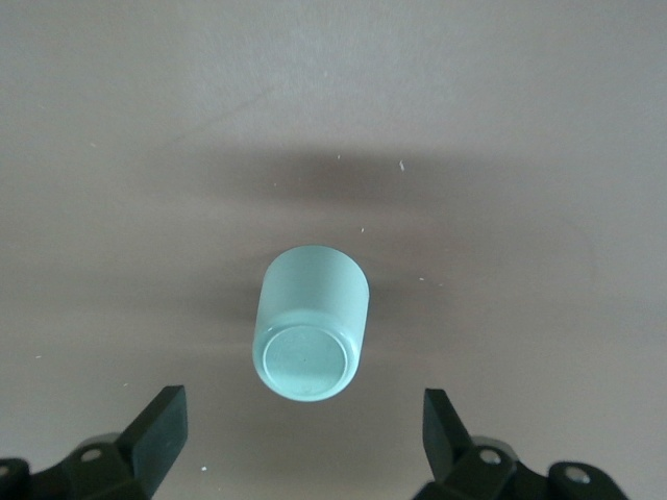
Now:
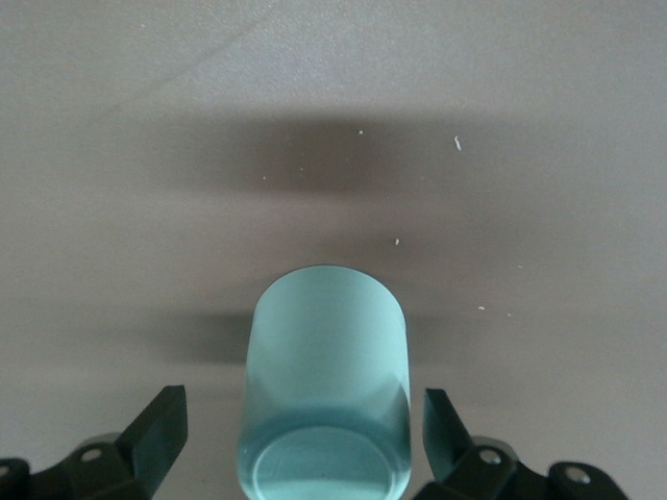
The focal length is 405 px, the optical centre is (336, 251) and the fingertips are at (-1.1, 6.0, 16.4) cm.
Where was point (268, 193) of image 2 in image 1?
[277, 195]
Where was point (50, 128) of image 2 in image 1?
[138, 148]
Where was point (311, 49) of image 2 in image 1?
[308, 104]
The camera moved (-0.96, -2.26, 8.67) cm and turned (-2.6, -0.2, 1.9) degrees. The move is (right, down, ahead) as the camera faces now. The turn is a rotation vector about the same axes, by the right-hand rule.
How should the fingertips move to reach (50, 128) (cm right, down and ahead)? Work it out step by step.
Match in image 1: (138, 148)
Lens distortion: small
Corrected for the turn = (138, 148) rotated by (2.6, 0.2, -1.9) degrees = (134, 135)
Disparity in x = 134 - 50 = 84 px
Pixels from centre = 134 - 336 = -202 px
Depth = (focal length * move right - pixels from centre * move ahead) / disparity = (405 * (-0.96) - (-202) * 8.67) / 84 = (-388.8 - (-1751.34)) / 84 = 1362.54 / 84 = 16.2 cm
Right of the camera: about -11.6 cm
Down from the camera: about -5.0 cm
Offset = (right, down, depth) - fingertips = (-11.6, -5.0, 16.2) - (-1.1, 6.0, 16.4) = (-10.5, -11.0, -0.2) cm
If I closed now, would that point be between the fingertips? no
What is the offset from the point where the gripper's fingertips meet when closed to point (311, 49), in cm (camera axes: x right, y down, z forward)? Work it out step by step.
Match in image 1: (308, 104)
Lens distortion: small
Corrected for the turn = (308, 104) rotated by (2.6, 0.2, -1.9) degrees = (304, 84)
Disparity in y = 84 - 49 = 35 px
Pixels from centre = 84 - 251 = -167 px
Depth = (focal length * move down - pixels from centre * move ahead) / disparity = (405 * (-2.26) - (-167) * 8.67) / 35 = (-915.3 - (-1447.89)) / 35 = 532.59 / 35 = 15.2 cm
Right of the camera = (x - centre x) * depth / focal length = (311 - 336) * 15.2 / 405 = -0.9 cm
Down from the camera = (y - centre y) * depth / focal length = (49 - 251) * 15.2 / 405 = -7.6 cm
Offset = (right, down, depth) - fingertips = (-0.9, -7.6, 15.2) - (-1.1, 6.0, 16.4) = (0.2, -13.6, -1.2) cm
If I closed now, would that point be between the fingertips? no
